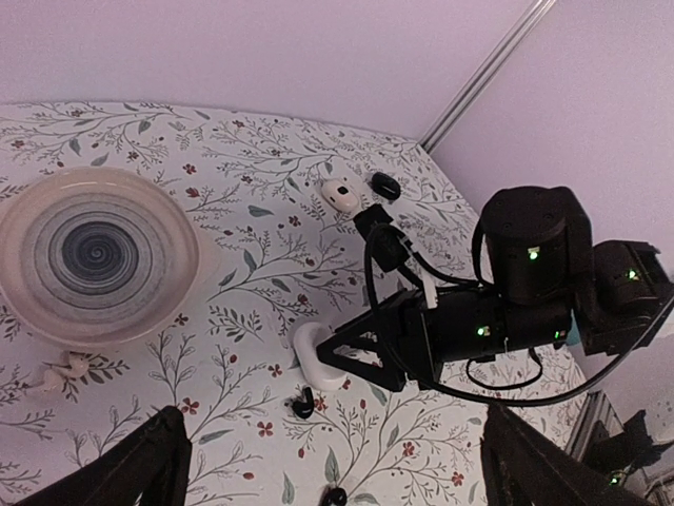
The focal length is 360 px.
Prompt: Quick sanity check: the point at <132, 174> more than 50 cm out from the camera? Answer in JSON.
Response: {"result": false}

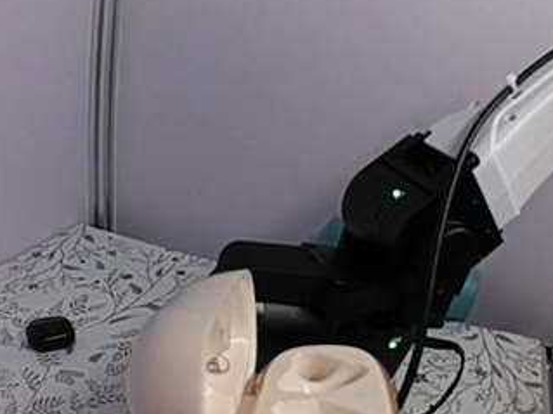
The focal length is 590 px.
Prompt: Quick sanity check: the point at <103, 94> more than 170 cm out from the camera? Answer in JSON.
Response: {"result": false}

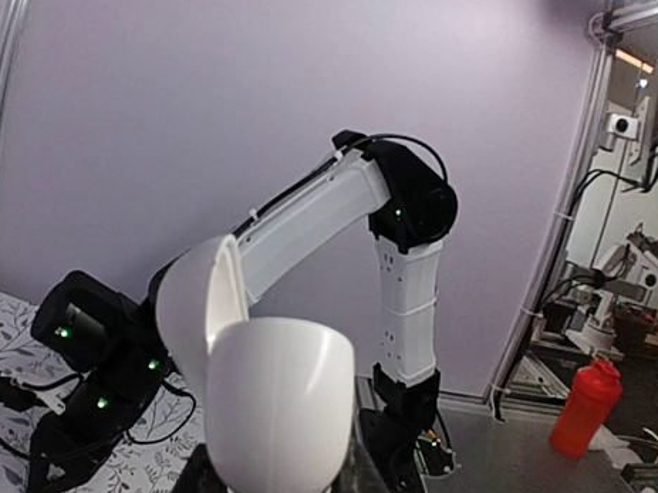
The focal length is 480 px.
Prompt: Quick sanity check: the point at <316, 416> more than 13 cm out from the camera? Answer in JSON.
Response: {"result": false}

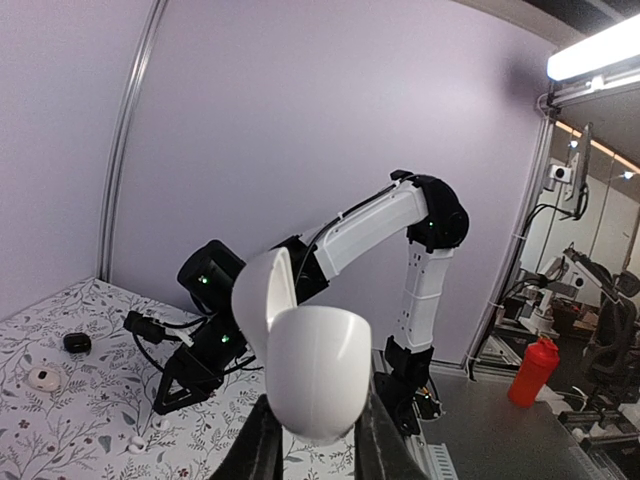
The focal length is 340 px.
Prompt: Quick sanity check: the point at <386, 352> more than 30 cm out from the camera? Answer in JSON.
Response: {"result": true}

